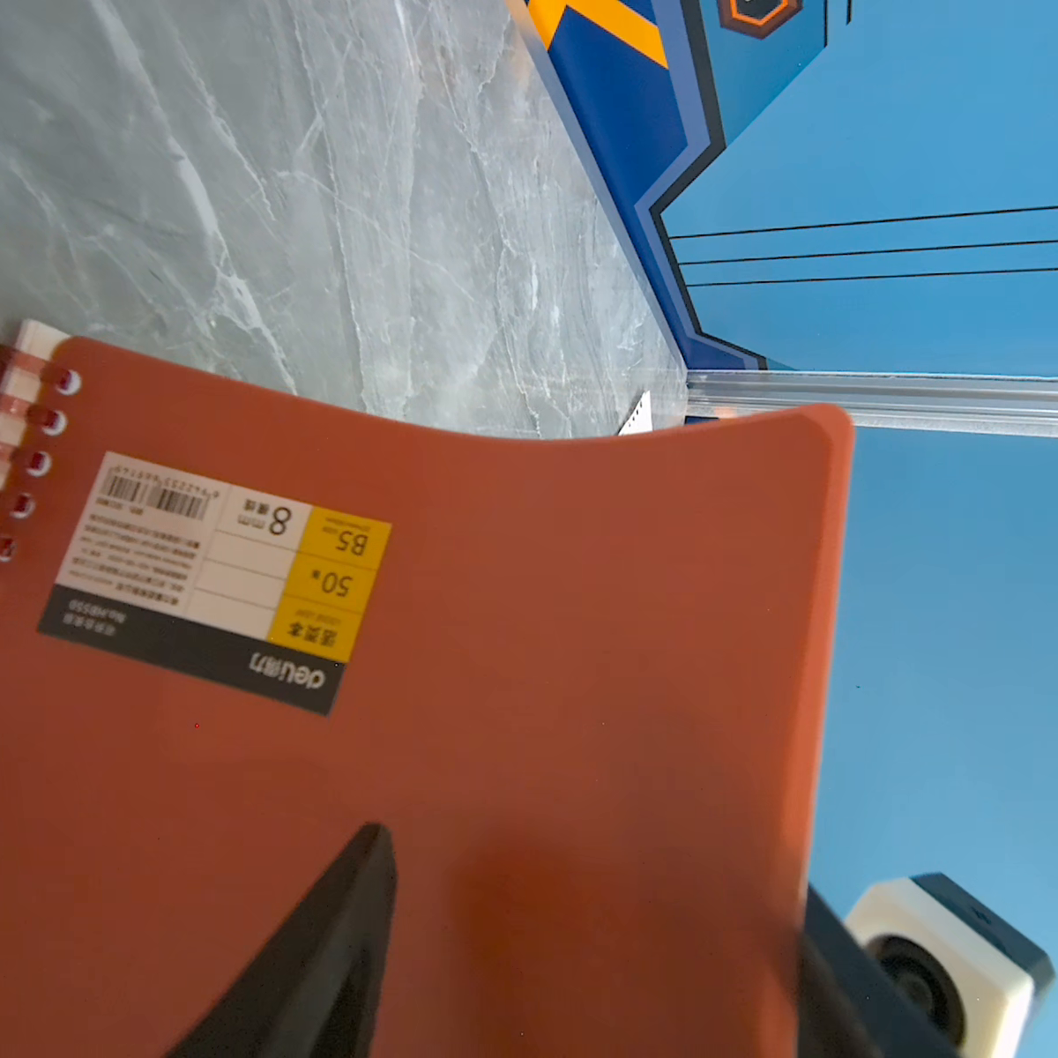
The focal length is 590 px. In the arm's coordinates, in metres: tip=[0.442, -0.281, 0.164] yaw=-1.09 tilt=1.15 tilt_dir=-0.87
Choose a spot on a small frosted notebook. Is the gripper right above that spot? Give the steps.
Small frosted notebook: pixel (279, 619)
Spot straight below the gripper: (56, 665)
Offset right in the picture: about 0.002 m
Offset up in the picture: about 0.026 m
Picture right, in the arm's axes = (cos(yaw), sin(yaw)) = (cos(-1.09), sin(-1.09)) = (0.462, -0.887)
Picture up, in the arm's axes = (-sin(yaw), cos(yaw)) = (0.887, 0.462)
Move = offset right * picture right + offset up * picture up = 0.002 * (0.462, -0.887) + 0.026 * (0.887, 0.462) = (0.024, 0.010) m
New position = tip + move = (0.442, -0.281) + (0.024, 0.010) = (0.466, -0.271) m
Distance to move = sqrt(0.024^2 + 0.010^2) = 0.026 m
Lined up (within 0.02 m)? 0.026 >= 0.02, so no
